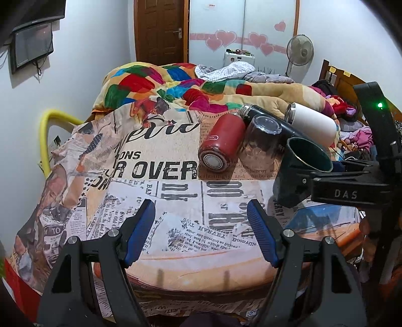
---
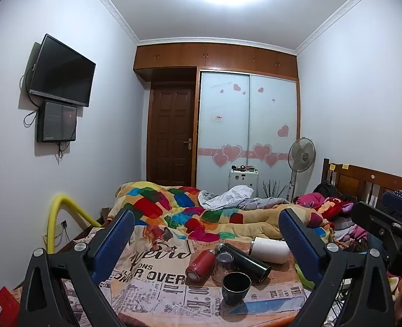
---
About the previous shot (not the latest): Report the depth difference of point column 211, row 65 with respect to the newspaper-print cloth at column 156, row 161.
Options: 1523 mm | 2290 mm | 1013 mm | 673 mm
1523 mm
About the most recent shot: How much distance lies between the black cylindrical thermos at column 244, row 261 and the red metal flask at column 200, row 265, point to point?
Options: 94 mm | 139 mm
139 mm
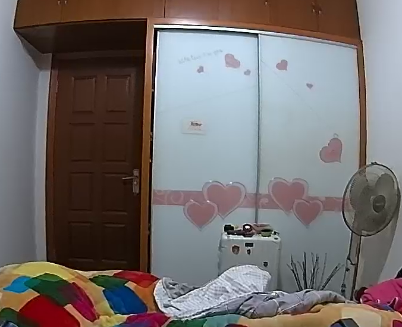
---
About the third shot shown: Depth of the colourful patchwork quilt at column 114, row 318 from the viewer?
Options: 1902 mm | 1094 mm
1094 mm
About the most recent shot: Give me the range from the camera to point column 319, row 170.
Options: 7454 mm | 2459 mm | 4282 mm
2459 mm
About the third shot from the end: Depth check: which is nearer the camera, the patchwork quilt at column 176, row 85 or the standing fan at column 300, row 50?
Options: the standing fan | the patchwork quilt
the patchwork quilt
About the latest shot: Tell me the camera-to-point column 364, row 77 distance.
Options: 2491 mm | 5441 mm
2491 mm
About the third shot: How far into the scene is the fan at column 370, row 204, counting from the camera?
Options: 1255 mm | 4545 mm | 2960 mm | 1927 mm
1927 mm
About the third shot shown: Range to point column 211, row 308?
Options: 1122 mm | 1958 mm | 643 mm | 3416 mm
1122 mm
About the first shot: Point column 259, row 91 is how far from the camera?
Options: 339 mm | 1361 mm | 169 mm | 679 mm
679 mm
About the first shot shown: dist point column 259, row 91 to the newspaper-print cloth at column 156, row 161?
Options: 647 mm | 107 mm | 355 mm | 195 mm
647 mm
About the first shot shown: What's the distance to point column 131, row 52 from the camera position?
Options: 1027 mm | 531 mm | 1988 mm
1988 mm
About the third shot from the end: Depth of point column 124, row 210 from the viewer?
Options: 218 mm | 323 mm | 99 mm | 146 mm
218 mm
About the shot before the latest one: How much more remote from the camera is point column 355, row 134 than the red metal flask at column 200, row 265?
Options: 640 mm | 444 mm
640 mm
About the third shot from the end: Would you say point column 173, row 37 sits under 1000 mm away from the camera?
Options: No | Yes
No
